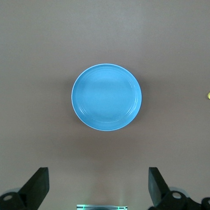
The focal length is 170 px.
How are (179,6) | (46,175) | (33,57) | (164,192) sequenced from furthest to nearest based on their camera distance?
1. (33,57)
2. (179,6)
3. (46,175)
4. (164,192)

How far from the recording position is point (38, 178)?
0.426ft

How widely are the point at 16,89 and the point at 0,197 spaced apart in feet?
1.493

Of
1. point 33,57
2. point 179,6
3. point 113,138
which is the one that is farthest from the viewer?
point 113,138

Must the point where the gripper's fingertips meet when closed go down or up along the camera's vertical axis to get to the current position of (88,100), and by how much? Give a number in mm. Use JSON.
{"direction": "up", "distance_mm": 78}

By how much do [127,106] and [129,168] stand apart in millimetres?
229

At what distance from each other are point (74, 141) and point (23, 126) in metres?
0.166

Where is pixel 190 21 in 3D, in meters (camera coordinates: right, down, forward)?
(0.222, -0.215, 0.432)

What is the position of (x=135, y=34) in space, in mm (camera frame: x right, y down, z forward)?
(82, -185, 445)

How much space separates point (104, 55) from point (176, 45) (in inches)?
7.69

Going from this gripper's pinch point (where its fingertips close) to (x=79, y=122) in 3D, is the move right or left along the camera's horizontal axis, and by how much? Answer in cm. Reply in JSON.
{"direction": "left", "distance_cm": 7.5}

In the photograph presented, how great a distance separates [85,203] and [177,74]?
56.4 centimetres

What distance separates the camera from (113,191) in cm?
61.5

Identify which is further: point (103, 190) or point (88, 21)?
point (103, 190)

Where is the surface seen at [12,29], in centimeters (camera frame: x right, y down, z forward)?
(-24.3, -19.7, 45.0)

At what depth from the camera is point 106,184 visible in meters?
0.605

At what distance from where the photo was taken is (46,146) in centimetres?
55.8

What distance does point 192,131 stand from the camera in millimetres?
530

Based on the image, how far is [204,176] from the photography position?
1.919ft

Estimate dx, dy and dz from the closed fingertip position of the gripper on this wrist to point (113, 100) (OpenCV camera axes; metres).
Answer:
(0.030, -0.078, 0.335)

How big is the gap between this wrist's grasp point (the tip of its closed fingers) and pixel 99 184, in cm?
49.4

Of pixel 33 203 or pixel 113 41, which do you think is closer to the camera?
pixel 33 203

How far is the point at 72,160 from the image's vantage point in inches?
22.63

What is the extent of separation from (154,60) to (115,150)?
0.307 metres

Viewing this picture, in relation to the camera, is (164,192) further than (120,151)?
No

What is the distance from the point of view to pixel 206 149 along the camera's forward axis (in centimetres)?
55.0

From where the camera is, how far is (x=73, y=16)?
436mm
